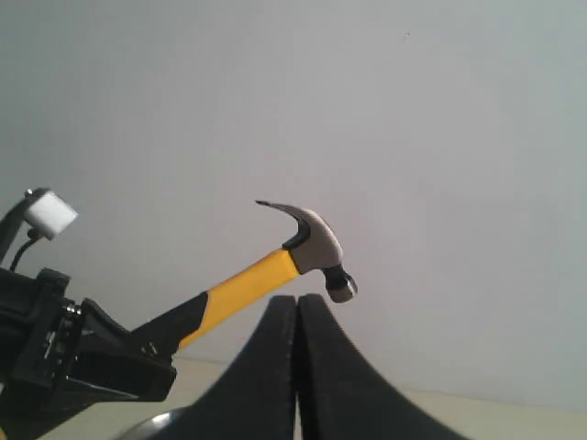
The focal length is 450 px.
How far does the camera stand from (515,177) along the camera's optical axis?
2.001 feet

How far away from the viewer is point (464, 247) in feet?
2.14

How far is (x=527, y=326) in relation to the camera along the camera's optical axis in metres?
0.63

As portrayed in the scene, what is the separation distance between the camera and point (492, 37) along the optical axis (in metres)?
0.59

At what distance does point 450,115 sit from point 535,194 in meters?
0.15

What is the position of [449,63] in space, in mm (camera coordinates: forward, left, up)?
(612, -212, 187)

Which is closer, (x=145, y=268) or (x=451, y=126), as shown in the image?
(x=451, y=126)

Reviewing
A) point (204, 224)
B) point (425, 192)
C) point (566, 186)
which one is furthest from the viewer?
point (204, 224)

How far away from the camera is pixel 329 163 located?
2.321 feet

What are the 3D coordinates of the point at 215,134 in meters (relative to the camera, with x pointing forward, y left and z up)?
(0.741, 0.125, 0.112)

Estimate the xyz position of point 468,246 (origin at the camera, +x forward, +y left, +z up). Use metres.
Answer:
(0.649, -0.251, -0.062)

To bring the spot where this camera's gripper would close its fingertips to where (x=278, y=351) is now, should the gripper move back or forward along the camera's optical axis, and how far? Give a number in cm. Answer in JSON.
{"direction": "back", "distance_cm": 3.3}

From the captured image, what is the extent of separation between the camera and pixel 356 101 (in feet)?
2.19

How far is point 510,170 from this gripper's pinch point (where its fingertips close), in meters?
0.58

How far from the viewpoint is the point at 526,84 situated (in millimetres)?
584

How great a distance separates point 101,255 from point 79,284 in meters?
0.09

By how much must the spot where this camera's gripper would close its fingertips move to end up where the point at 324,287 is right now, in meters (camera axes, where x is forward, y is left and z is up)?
(0.641, -0.052, -0.109)

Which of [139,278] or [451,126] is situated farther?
[139,278]

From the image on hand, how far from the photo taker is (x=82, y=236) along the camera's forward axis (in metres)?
0.86

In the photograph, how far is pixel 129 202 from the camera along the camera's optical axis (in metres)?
0.81

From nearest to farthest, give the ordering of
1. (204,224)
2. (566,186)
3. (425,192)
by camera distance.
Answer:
(566,186)
(425,192)
(204,224)

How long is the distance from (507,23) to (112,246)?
73.5cm

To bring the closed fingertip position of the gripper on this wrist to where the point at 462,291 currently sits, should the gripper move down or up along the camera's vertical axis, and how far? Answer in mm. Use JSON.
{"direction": "down", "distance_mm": 96}

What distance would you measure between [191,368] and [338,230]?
404mm

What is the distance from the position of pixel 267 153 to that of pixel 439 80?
28.1 centimetres

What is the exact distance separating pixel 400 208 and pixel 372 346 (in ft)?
0.76

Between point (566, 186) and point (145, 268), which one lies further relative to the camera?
point (145, 268)
